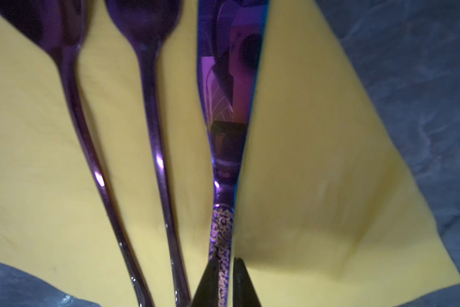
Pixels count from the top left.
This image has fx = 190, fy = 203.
Query: To get my fingers lined up with the fork located at [156, 139], which way and how far do I move sideways?
Result: left by 0.025 meters
Query: How far does the purple spoon located at [83, 139] sit from the gripper fingertips?
Result: 0.083 meters
Query: Say how the jaws should travel, in their own frame, to arrive at the knife located at [225, 139].
Result: right by 0.001 meters / up by 0.063 meters / forward by 0.003 meters
Query: Could you estimate how far the fork located at [156, 139] is from the camera?
Result: 0.071 meters
